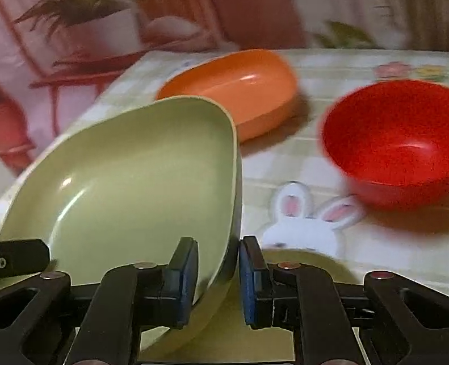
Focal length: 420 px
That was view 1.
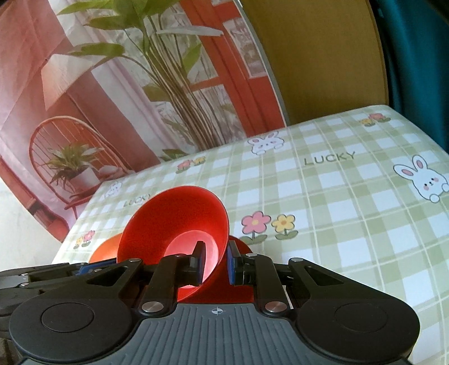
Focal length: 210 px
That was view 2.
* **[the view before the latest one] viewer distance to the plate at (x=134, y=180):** 21.6 cm
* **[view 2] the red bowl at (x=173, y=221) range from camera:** 20.3 cm
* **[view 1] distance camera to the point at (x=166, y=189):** 20.3 cm
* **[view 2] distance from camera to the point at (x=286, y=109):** 46.2 cm
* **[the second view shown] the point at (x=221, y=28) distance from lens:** 34.1 cm
